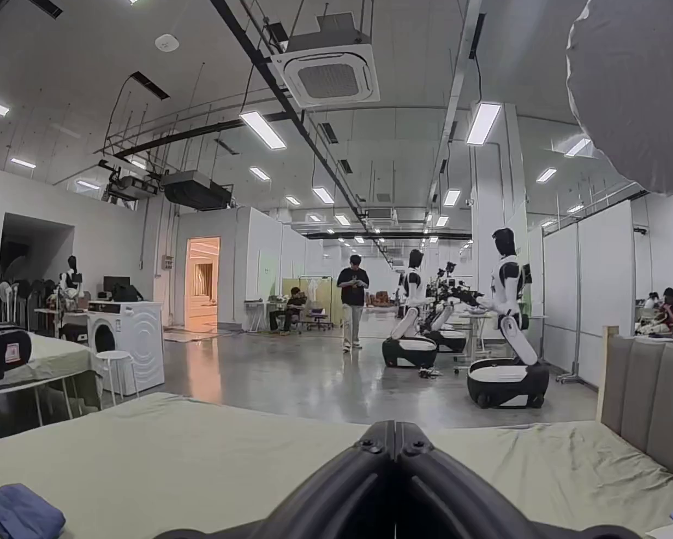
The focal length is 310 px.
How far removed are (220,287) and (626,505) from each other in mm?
8403

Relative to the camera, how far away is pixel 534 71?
4.311m

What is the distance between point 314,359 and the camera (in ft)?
15.426

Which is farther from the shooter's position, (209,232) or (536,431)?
(209,232)

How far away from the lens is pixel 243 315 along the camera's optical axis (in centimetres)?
760.5

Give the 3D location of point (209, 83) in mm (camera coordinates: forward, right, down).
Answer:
(5599, -2803, -3887)

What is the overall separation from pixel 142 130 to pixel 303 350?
7.175m

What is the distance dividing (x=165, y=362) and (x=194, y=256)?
498.9 cm

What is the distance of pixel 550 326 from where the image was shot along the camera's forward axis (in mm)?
3420

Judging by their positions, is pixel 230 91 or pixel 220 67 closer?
pixel 220 67

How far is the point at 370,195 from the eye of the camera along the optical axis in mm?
9299

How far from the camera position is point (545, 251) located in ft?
12.048

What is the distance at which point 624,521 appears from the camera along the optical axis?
0.943ft

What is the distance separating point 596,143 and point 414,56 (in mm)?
5082

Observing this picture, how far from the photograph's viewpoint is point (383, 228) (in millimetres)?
8978

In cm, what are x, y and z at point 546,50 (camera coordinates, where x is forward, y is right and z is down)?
(364.9, 335.0, -393.7)

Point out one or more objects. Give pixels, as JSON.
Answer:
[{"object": "folded blue garment", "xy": [20, 516]}]
